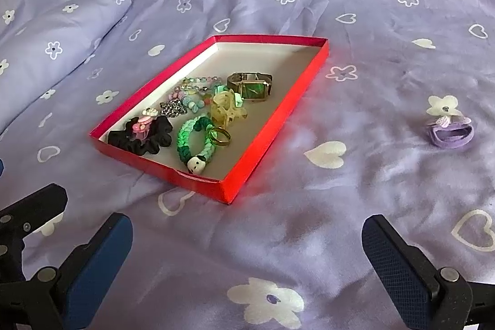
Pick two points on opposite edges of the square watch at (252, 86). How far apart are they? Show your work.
Physical size ≈ 5.5 cm
Opposite edges: (227, 84), (271, 88)
Apparent size = √((271 - 227)² + (88 - 84)²) = 44 px
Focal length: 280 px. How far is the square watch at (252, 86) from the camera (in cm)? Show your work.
Distance = focal length · physical size / apparent size = 280 · 5.5 / 44 = 35.0 cm
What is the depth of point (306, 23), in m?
0.456
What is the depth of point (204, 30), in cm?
53.8
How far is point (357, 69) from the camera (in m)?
0.335
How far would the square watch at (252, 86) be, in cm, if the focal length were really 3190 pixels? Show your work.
Distance = focal length · physical size / apparent size = 3190 · 5.5 / 44 = 398.8 cm
